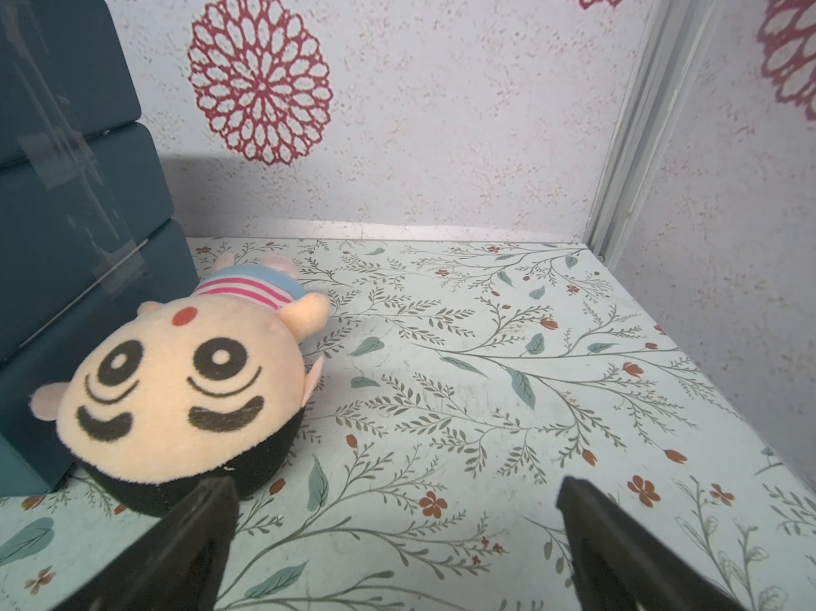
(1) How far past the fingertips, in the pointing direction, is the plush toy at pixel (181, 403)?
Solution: approximately 56 millimetres
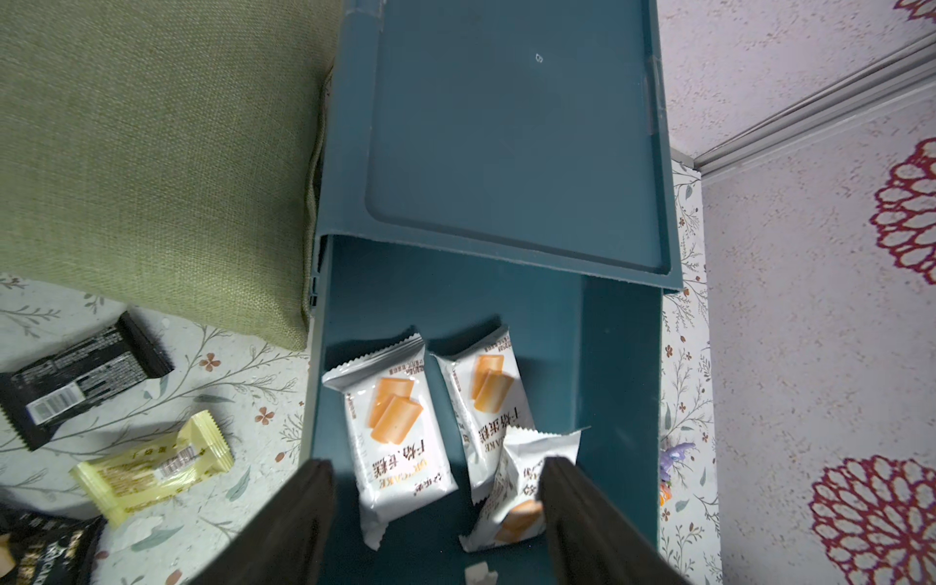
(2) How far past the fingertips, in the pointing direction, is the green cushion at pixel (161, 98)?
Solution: approximately 147 millimetres
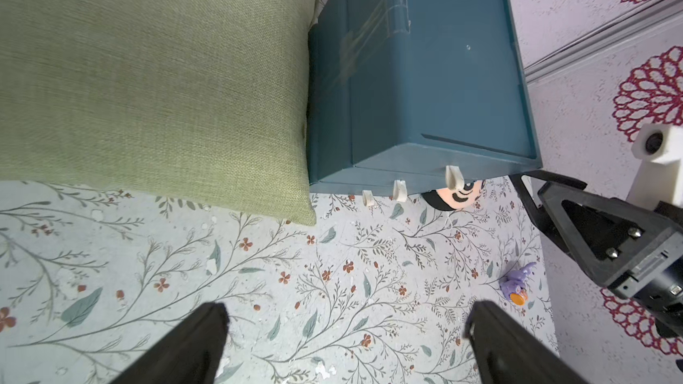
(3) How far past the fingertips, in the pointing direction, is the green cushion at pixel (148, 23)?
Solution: approximately 150 millimetres
